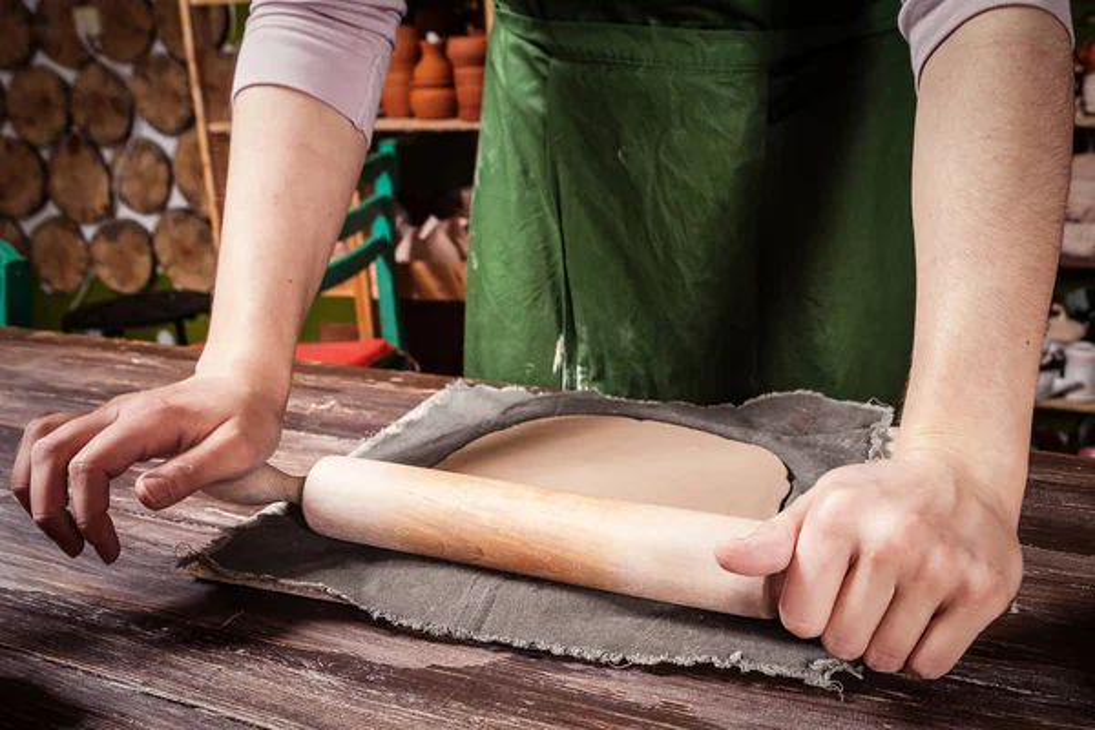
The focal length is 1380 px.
**Question:** If you stretched a string from the wooden rolling pin at (519,528) straight to the gray cloth at (533,599), how long would it be?
**Answer:** Around 4.4cm

**Question:** the wooden rolling pin at (519,528), width
**Answer:** Around 5.1cm

**Question:** From where this photo was taken, how far away is the pottery on shelf at (400,73)?
**Answer:** Around 202.1cm

**Question:** The length of the gray cloth at (533,599) is what?
**Answer:** Around 43.7cm

